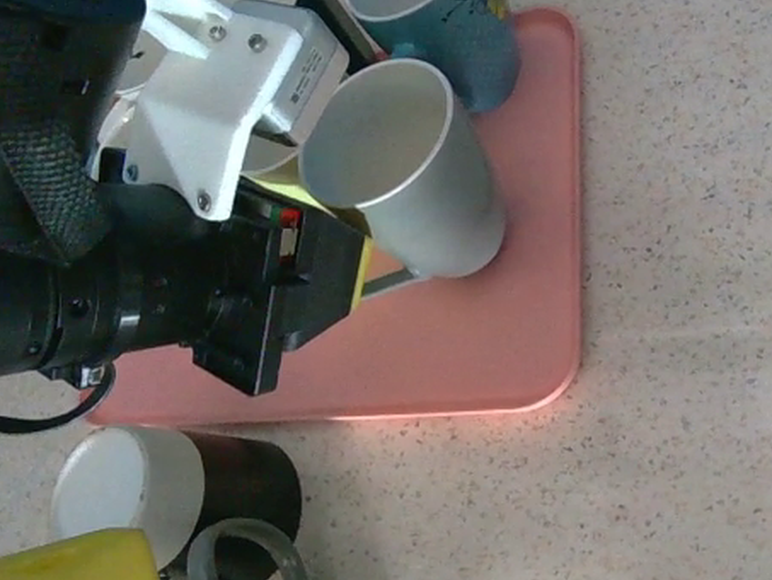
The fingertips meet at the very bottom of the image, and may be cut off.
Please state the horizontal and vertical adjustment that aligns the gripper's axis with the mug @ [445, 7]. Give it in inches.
0.7 left, 2.4 up
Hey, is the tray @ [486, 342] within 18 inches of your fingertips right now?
yes
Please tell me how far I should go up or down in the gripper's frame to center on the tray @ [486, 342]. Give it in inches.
4.2 down
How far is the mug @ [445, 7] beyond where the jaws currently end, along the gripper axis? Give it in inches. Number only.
12.2
